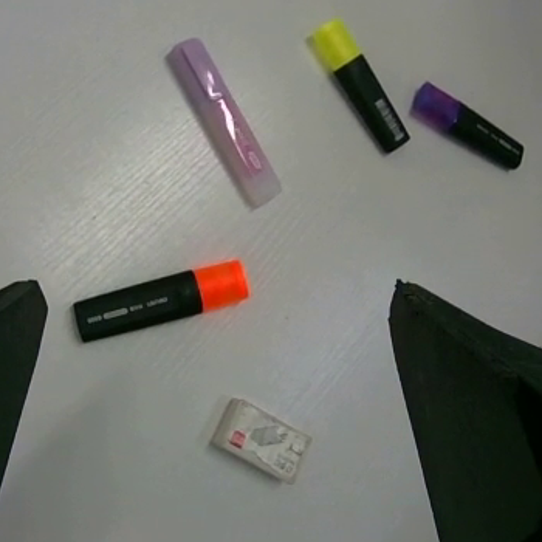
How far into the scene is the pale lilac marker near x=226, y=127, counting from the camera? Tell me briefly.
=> The camera is 39.7 centimetres from the pale lilac marker near x=226, y=127.
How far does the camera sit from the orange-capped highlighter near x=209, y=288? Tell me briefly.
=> About 36.8 centimetres from the camera.
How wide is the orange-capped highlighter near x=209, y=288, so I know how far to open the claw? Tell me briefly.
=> It's about 2.5 centimetres across.
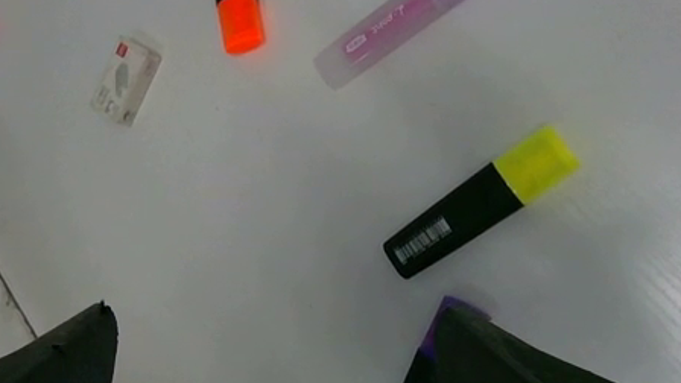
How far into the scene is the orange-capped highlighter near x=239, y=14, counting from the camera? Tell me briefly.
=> The camera is 36.8 centimetres from the orange-capped highlighter near x=239, y=14.
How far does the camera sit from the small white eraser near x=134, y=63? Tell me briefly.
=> About 41.0 centimetres from the camera.
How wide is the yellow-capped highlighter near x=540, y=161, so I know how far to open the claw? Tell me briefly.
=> It's about 2.5 centimetres across.
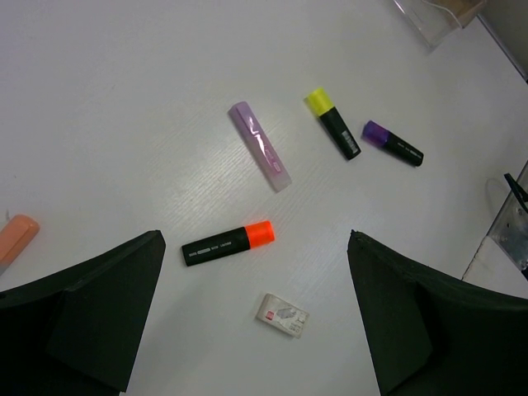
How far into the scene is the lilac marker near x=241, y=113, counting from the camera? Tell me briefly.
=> The camera is 39.1 centimetres from the lilac marker near x=241, y=113.
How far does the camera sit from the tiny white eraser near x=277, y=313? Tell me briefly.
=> About 36.9 centimetres from the camera.
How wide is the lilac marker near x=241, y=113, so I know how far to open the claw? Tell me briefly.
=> It's about 2.5 centimetres across.
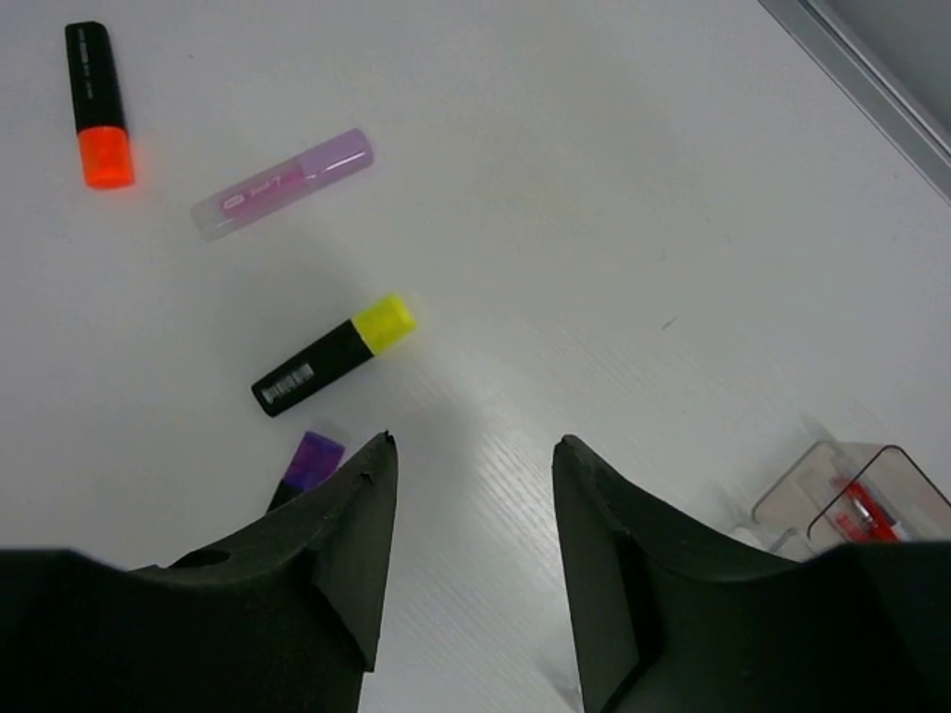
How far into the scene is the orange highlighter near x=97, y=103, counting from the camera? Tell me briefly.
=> The camera is 35.2 centimetres from the orange highlighter near x=97, y=103.
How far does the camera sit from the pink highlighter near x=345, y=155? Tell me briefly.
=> About 36.7 centimetres from the camera.
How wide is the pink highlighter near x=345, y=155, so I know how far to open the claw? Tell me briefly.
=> It's about 2.4 centimetres across.
